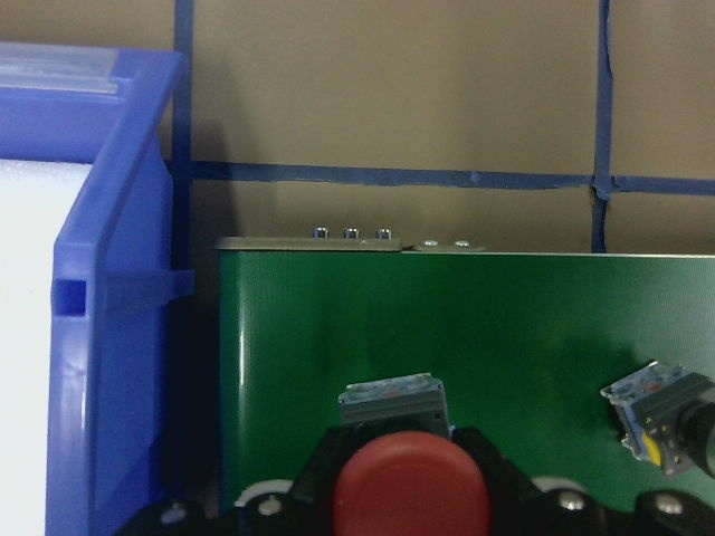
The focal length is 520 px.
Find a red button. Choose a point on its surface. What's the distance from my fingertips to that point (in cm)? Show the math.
Where the fingertips would meet: at (400, 455), depth ≈ 16.0 cm
Red button: at (410, 482), depth ≈ 12.4 cm
Ahead = object depth − fingertip depth = 12.4 − 16.0 = -3.6 cm
Right of the fingertips ≈ 0.0 cm
Down from the fingertips ≈ -0.7 cm
Total distance = √(ahead² + right² + down²) = √((-3.6)² + 0.0² + (-0.7)²) = 3.7 cm
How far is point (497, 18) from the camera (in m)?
0.296
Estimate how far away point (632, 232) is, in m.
0.307
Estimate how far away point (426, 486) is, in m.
0.124
